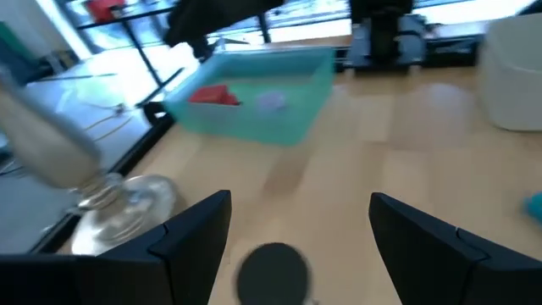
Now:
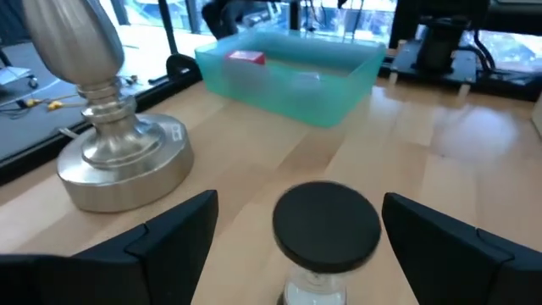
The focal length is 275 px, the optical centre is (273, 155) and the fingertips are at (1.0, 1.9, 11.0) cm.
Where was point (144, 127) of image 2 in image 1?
[136, 195]
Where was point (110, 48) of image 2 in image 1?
[85, 150]
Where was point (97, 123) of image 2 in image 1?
[98, 209]
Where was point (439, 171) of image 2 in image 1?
[397, 165]
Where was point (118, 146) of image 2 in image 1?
[121, 221]
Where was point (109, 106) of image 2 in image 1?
[103, 192]
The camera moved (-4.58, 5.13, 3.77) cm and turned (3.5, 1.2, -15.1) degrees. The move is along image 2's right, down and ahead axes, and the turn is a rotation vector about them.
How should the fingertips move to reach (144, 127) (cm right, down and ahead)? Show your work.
Match in image 1: (136, 195)
Lens distortion: small
Without the rotation = (136, 195) rotated by (-3.5, -1.2, 15.1) degrees = (120, 174)
Parallax in y = 174 - 127 = 47 px
Pixels from centre = 174 - 155 = 19 px
Depth = (focal length * move down - pixels from centre * move ahead) / parallax = (275 * 5.13 - 19 * 3.77) / 47 = (1410.75 - 71.63) / 47 = 1339.12 / 47 = 28.5 cm
Right of the camera = (x - centre x) * depth / focal length = (144 - 273) * 28.5 / 275 = -13.4 cm
Down from the camera = (y - centre y) * depth / focal length = (127 - 155) * 28.5 / 275 = -2.9 cm
From the fingertips = (right, down, depth) - fingertips = (-13.4, -2.9, 28.5) - (1.0, 1.9, 11.0) = (-14.4, -4.8, 17.5) cm
Would closing now pinch that exact spot? no
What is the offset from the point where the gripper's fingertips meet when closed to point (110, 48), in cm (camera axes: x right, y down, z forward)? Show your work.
Match in image 1: (85, 150)
Lens distortion: small
Without the rotation = (85, 150) rotated by (-3.5, -1.2, 15.1) degrees = (83, 117)
Parallax in y = 117 - 48 = 69 px
Pixels from centre = 117 - 155 = -38 px
Depth = (focal length * move down - pixels from centre * move ahead) / parallax = (275 * 5.13 - (-38) * 3.77) / 69 = (1410.75 - (-143.26)) / 69 = 1554.01 / 69 = 22.5 cm
Right of the camera ~ -13.5 cm
Down from the camera ~ -8.8 cm
From the fingertips = (right, down, depth) - fingertips = (-13.5, -8.8, 22.5) - (1.0, 1.9, 11.0) = (-14.5, -10.7, 11.5) cm
Would closing now pinch that exact spot? no
